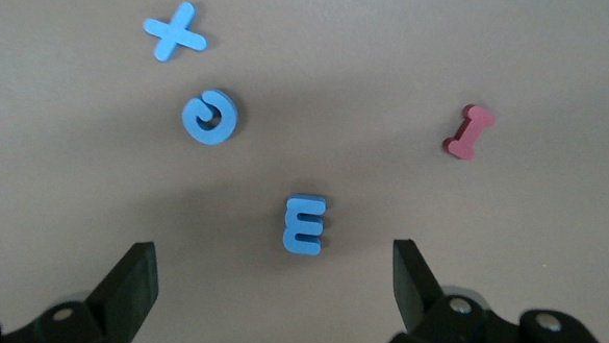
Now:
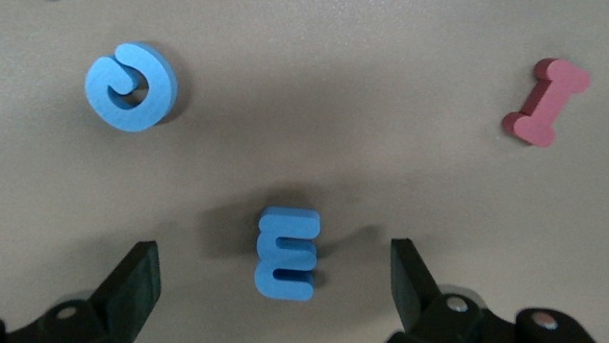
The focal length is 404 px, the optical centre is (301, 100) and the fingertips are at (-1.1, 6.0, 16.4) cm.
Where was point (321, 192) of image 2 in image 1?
[326, 185]
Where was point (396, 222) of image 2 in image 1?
[375, 207]
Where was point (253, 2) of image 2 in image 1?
[287, 63]
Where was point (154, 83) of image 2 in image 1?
[225, 115]
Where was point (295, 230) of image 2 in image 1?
[309, 209]
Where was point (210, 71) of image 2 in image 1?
[259, 107]
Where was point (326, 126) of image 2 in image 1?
[331, 143]
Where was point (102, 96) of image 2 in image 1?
[192, 122]
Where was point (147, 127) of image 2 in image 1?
[219, 142]
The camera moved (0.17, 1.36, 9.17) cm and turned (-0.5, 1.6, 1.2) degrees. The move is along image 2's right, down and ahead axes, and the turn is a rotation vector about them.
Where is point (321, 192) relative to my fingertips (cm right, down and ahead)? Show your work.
In image 1: (326, 185)
Lens distortion: small, but the point shifts too little to triangulate reliably
Estimated depth ~ 16.0 cm
Right of the camera = (x - centre x) * depth / focal length = (321 - 301) * 16.0 / 404 = 0.8 cm
Down from the camera = (y - centre y) * depth / focal length = (192 - 100) * 16.0 / 404 = 3.6 cm
Offset = (right, down, depth) - fingertips = (0.8, 3.6, 16.0) - (-1.1, 6.0, 16.4) = (1.9, -2.4, -0.4) cm
Between the fingers? no
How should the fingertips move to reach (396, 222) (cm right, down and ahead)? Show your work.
In image 1: (375, 207)
Lens distortion: small
With the camera's turn undone = (375, 207) rotated by (0.5, -1.6, -1.2) degrees = (365, 201)
Parallax in x = 365 - 396 = -31 px
Pixels from centre = 365 - 301 = 64 px
Depth = (focal length * move right - pixels from centre * move ahead) / parallax = (404 * 0.17 - 64 * 9.17) / (-31) = (68.68 - 586.88) / (-31) = -518.2 / (-31) = 16.7 cm
Right of the camera = (x - centre x) * depth / focal length = (396 - 301) * 16.7 / 404 = 3.9 cm
Down from the camera = (y - centre y) * depth / focal length = (222 - 100) * 16.7 / 404 = 5.0 cm
Offset = (right, down, depth) - fingertips = (3.9, 5.0, 16.7) - (-1.1, 6.0, 16.4) = (5.0, -1.0, 0.3) cm
Between the fingers? no
